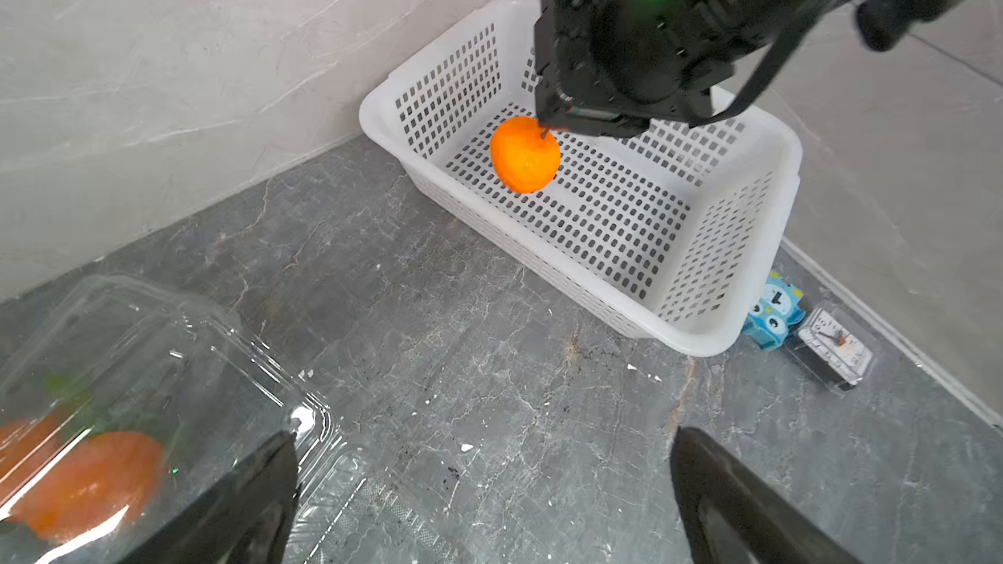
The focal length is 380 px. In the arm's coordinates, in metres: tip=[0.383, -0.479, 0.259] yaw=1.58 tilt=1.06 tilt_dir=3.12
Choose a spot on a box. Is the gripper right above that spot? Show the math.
Box: pixel (119, 382)
Spot straight below the gripper: (470, 496)
Gap right in the picture ≈ -0.290 m
Gap up in the picture ≈ 0.073 m
Picture right, in the arm's axes = (cos(yaw), sin(yaw)) = (cos(1.58), sin(1.58)) = (-0.009, 1.000)
Picture up, in the arm's axes = (-sin(yaw), cos(yaw)) = (-1.000, -0.009)
Move = gap right × picture right + gap up × picture up = -0.290 × (-0.009, 1.000) + 0.073 × (-1.000, -0.009) = (-0.070, -0.291) m
New position = tip + move = (0.383, -0.479) + (-0.070, -0.291) = (0.313, -0.770) m
Distance to move = √((-0.070)² + (-0.291)²) = 0.299 m
Lined up (within 0.02 m)? 0.299 ≥ 0.02, so no
